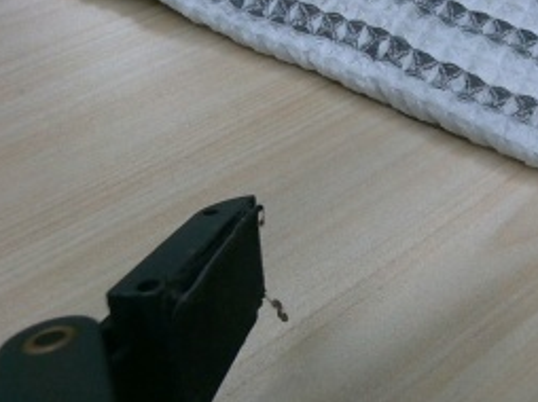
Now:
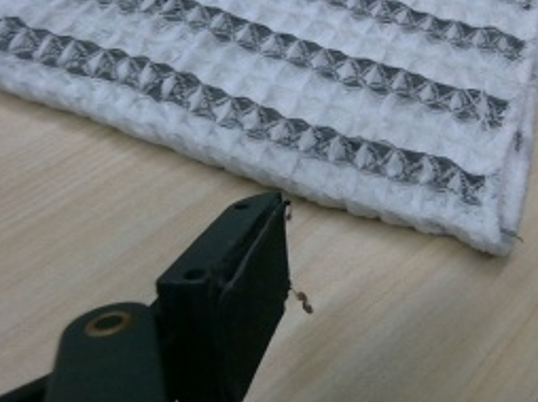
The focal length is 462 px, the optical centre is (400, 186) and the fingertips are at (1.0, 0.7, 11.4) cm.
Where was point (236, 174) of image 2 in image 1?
[448, 130]
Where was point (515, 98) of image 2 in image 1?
out of view
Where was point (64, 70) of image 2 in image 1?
[291, 28]
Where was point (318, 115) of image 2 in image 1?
[517, 85]
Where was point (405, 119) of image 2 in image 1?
out of view
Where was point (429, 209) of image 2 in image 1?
out of view
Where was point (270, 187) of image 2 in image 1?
[480, 145]
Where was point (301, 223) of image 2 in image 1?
[505, 180]
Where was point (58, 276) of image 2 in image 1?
[299, 200]
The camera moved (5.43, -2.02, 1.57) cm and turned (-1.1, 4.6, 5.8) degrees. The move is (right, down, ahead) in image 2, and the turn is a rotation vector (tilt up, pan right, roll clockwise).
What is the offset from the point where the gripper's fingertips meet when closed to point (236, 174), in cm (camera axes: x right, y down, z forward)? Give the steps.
In image 1: (448, 130)
Lens distortion: small
Without the rotation = (448, 130) rotated by (1.1, -4.6, -5.8) degrees = (405, 119)
Shift in x = 405 - 236 = 169 px
Pixels from centre = 405 - 400 = 5 px
Depth = (focal length * move right - pixels from centre * move ahead) / shift = (462 * 5.43 - 5 * 1.57) / 169 = (2508.66 - 7.85) / 169 = 2500.81 / 169 = 14.8 cm
Right of the camera = (x - centre x) * depth / focal length = (236 - 400) * 14.8 / 462 = -5.3 cm
Down from the camera = (y - centre y) * depth / focal length = (174 - 186) * 14.8 / 462 = -0.4 cm
Offset = (right, down, depth) - fingertips = (-5.3, -0.4, 14.8) - (1.0, 0.7, 11.4) = (-6.3, -1.1, 3.4) cm
Is that point where the fingertips would close? no
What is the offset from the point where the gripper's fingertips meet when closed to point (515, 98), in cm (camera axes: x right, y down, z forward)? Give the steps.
In image 1: out of view, so can't triangulate
Depth: about 16.8 cm
Right of the camera = (x - centre x) * depth / focal length = (515 - 400) * 16.8 / 462 = 4.2 cm
Down from the camera = (y - centre y) * depth / focal length = (98 - 186) * 16.8 / 462 = -3.2 cm
Offset = (right, down, depth) - fingertips = (4.2, -3.2, 16.8) - (1.0, 0.7, 11.4) = (3.2, -3.9, 5.4) cm
Is that point where the fingertips would close? no
